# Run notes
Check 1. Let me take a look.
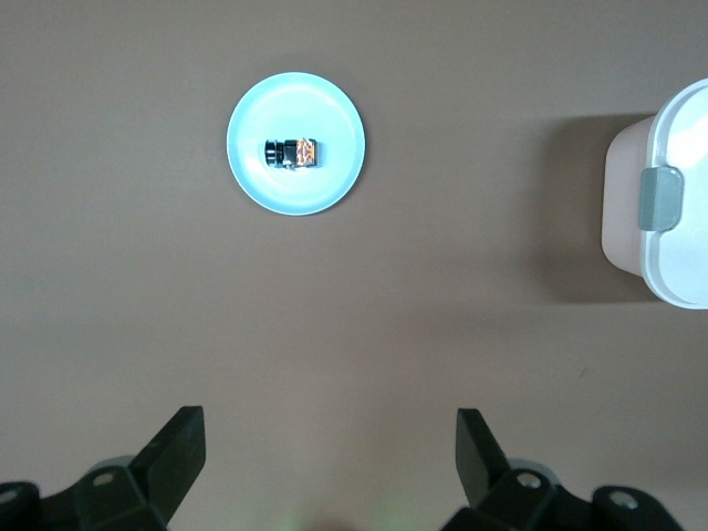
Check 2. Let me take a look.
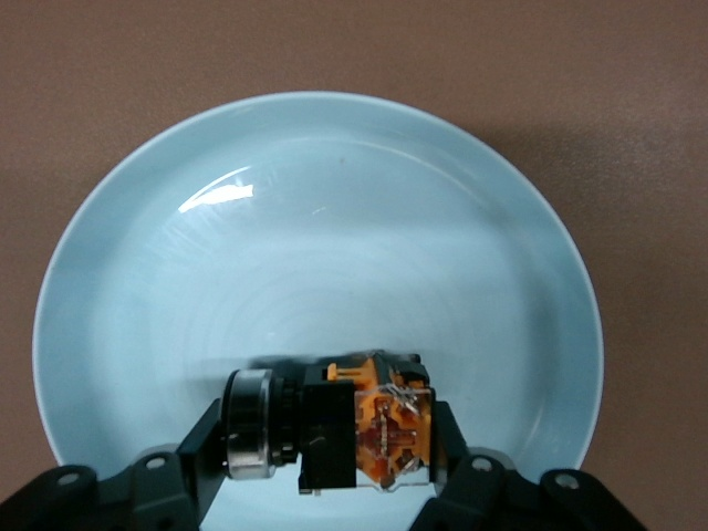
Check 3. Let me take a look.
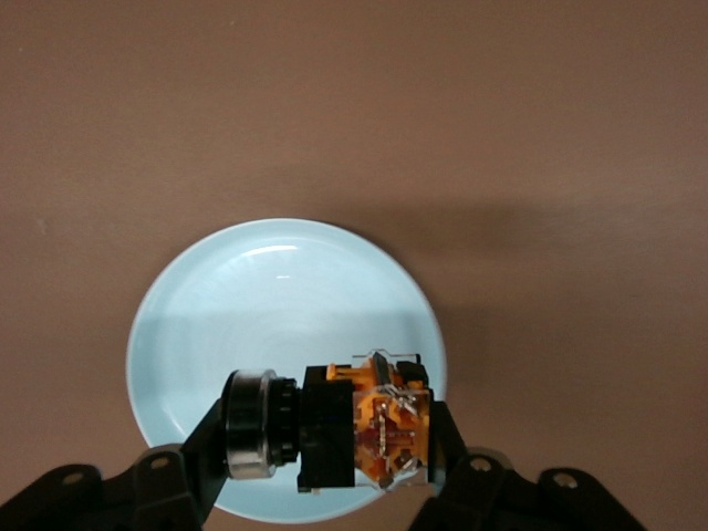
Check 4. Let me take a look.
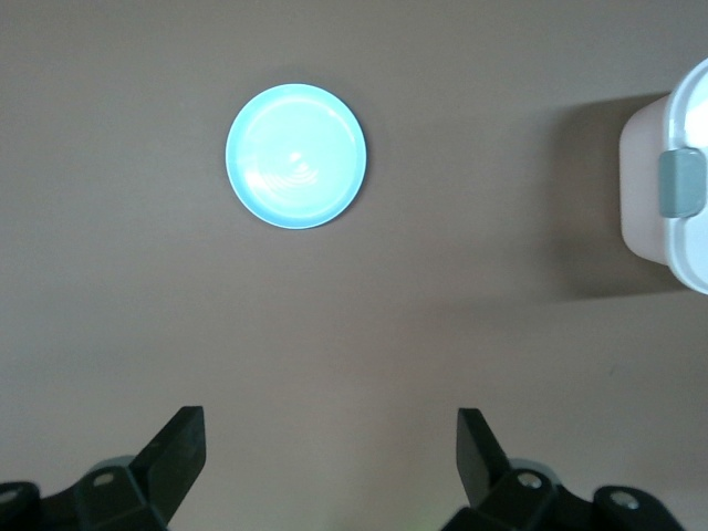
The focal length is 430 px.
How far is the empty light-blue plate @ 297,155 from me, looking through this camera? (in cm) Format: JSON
{"answer_cm": 57.2}

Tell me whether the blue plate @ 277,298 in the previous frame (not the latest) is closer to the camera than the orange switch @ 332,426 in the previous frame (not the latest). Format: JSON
{"answer": false}

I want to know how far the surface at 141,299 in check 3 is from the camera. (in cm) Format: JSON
{"answer_cm": 26.5}

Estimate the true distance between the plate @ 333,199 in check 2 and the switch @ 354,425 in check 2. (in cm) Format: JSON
{"answer_cm": 7.2}

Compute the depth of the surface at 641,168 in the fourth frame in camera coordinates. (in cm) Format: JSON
{"answer_cm": 48.8}

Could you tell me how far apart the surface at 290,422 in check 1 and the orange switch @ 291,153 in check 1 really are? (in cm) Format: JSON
{"answer_cm": 39.5}

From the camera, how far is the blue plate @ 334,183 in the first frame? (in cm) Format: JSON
{"answer_cm": 58.9}

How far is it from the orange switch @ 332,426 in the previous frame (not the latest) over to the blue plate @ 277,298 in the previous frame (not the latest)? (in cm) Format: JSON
{"answer_cm": 14.2}

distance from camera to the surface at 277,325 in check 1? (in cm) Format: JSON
{"answer_cm": 62.7}

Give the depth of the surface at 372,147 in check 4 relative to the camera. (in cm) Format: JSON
{"answer_cm": 57.0}

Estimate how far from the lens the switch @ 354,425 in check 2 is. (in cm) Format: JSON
{"answer_cm": 13.0}

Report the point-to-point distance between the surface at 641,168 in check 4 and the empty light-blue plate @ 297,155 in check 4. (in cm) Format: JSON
{"answer_cm": 41.7}

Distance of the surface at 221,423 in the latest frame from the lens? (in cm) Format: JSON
{"answer_cm": 64.0}

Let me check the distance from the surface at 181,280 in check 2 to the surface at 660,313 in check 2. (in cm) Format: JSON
{"answer_cm": 17.4}

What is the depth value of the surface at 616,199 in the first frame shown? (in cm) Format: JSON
{"answer_cm": 53.8}

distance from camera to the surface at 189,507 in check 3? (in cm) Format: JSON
{"answer_cm": 8.7}

